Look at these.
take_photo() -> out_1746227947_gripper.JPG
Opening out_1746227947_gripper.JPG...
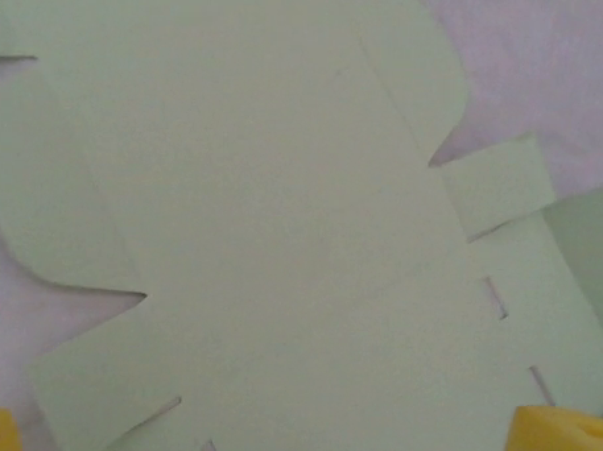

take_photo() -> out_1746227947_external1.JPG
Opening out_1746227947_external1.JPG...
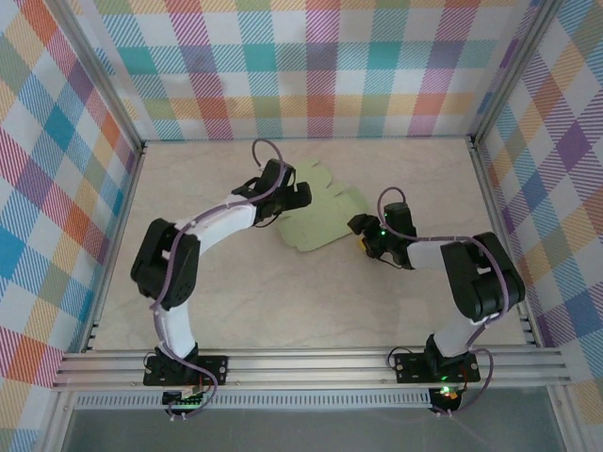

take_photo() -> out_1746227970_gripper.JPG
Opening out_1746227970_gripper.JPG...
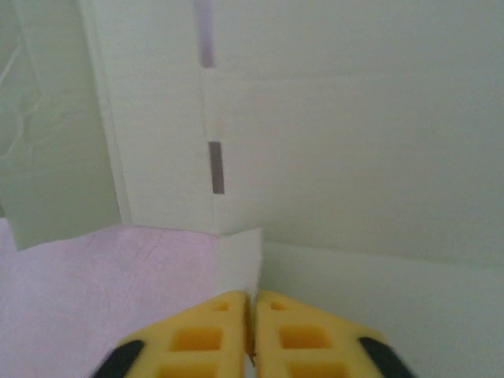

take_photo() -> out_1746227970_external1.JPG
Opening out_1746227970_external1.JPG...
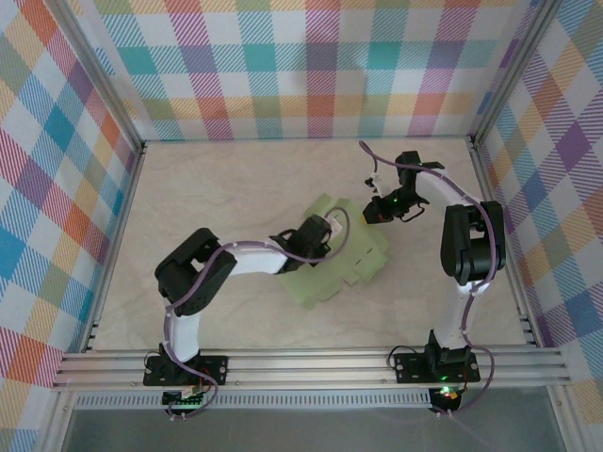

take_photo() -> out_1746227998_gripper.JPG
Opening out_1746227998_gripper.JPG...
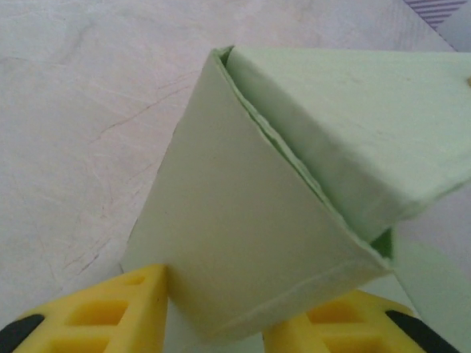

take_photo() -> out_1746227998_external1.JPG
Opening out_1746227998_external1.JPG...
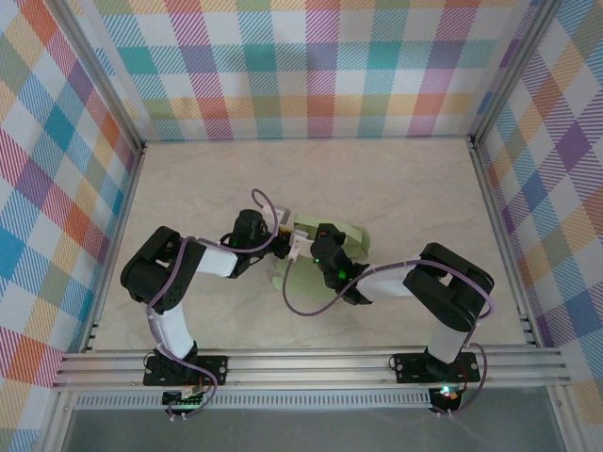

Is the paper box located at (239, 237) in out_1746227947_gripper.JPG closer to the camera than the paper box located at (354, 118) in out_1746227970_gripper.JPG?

no

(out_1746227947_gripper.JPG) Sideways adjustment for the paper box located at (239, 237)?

left 0.3 inches

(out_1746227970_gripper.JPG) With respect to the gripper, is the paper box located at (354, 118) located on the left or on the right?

right

